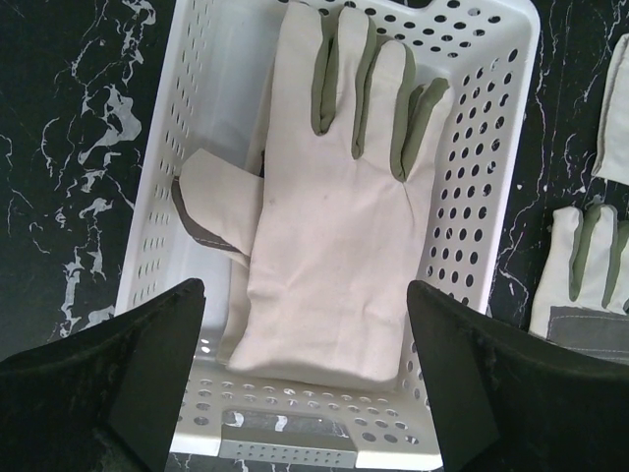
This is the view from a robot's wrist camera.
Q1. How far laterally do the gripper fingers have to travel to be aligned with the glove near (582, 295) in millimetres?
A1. Probably 243 millimetres to the right.

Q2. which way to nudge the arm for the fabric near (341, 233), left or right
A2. Right, judging by the image.

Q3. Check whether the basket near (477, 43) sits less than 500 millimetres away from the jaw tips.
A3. Yep.

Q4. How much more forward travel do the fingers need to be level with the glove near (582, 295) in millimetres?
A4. The glove near (582, 295): 99 millimetres.

